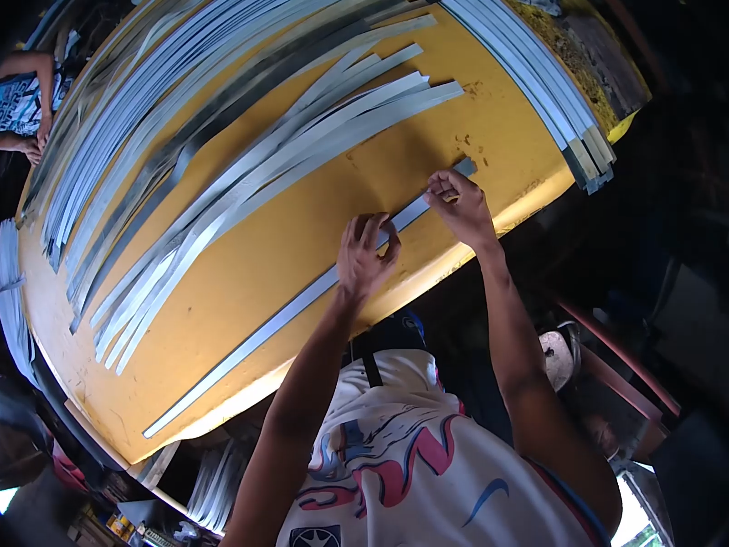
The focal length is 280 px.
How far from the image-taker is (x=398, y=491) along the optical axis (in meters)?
0.21

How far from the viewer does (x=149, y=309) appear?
498 millimetres

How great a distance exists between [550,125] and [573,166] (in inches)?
3.86

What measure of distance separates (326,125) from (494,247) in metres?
0.33

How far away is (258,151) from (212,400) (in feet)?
1.84

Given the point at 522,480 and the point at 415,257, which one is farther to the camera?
the point at 415,257

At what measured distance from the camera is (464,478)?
198 mm

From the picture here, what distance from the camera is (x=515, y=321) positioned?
1.172ft

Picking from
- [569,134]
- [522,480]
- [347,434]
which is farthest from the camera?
[569,134]

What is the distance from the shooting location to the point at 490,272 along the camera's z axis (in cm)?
37.3

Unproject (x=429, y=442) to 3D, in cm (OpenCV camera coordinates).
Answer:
(7.2, 18.4, 26.2)

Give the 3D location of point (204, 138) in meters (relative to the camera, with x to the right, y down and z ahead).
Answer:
(-0.284, -0.245, 0.398)

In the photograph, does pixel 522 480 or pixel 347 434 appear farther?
pixel 347 434

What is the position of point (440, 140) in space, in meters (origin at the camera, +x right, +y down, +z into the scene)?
(0.131, -0.231, 0.436)

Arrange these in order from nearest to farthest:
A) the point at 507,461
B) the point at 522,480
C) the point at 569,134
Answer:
the point at 522,480
the point at 507,461
the point at 569,134

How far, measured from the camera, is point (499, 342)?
1.237ft

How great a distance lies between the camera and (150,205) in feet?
1.49

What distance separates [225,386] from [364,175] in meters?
0.54

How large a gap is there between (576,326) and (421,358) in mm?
780

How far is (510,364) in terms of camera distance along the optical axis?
0.36 metres

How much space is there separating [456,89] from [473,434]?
0.54 meters

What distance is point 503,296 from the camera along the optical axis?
36.6 cm
